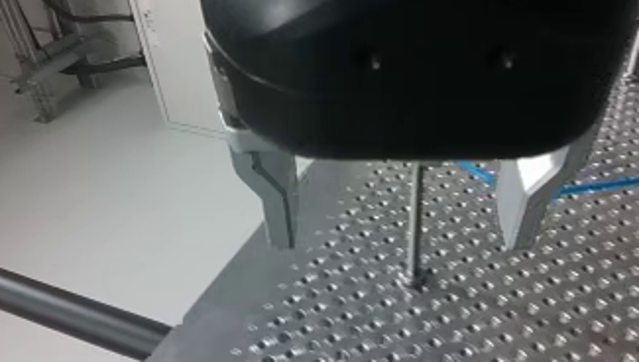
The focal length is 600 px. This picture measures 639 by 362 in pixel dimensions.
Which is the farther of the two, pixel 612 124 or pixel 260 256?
pixel 612 124

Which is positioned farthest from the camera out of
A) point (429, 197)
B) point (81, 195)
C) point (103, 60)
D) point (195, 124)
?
point (103, 60)

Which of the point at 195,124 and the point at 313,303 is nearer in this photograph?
the point at 313,303

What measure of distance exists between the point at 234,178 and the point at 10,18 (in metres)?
0.847

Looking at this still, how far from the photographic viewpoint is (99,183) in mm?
1769

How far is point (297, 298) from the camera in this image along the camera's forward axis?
0.410 meters

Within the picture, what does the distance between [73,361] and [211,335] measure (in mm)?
1040

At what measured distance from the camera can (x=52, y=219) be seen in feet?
5.437

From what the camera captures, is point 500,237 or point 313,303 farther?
point 500,237

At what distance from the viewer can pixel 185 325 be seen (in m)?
0.398

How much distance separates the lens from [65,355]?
1.300 metres

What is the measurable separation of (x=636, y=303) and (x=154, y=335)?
329 millimetres

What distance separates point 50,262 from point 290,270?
4.193ft

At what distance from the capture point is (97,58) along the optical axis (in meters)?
2.176

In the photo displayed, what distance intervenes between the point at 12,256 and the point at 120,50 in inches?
35.53

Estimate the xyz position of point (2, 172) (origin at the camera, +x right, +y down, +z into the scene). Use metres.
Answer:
(-0.949, -0.025, 1.863)

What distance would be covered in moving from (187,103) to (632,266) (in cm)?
161.2

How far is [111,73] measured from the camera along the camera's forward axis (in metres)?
2.322

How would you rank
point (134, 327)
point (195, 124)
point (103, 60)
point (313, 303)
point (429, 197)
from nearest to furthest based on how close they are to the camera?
point (313, 303) → point (134, 327) → point (429, 197) → point (195, 124) → point (103, 60)

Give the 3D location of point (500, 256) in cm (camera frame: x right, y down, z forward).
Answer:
(13.1, 5.5, 42.6)

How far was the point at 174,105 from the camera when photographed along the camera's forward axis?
1905 millimetres

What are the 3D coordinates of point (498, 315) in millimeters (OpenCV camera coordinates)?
(117, 88, 383)

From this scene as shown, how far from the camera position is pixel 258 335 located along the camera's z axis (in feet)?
1.266
